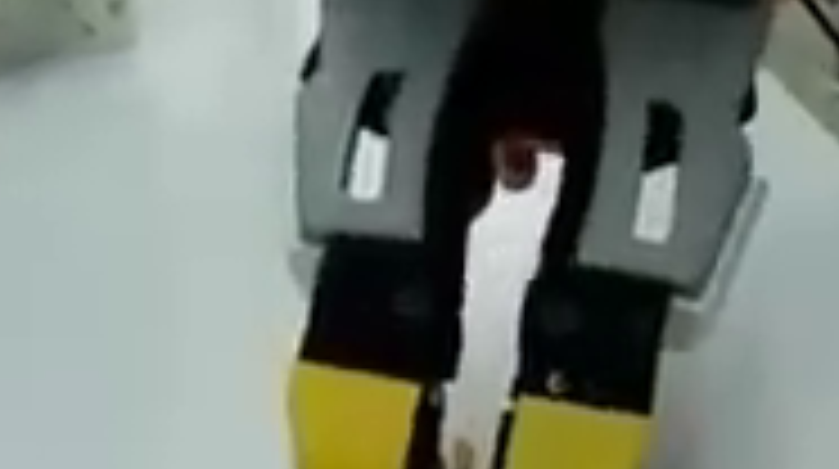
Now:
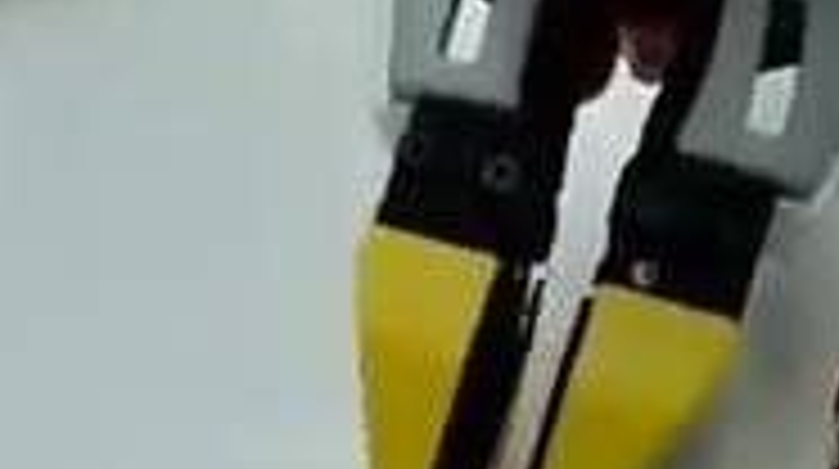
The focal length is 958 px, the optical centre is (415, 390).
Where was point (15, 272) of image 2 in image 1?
out of view
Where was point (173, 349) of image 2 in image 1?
out of view
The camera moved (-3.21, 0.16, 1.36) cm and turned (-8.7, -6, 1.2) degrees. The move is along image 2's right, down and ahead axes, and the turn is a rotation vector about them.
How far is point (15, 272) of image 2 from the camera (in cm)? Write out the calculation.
Match in image 1: out of view, so can't triangulate
Depth: about 26.3 cm
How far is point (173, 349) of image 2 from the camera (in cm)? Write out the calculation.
Match in image 1: out of view, so can't triangulate
Depth: about 22.4 cm
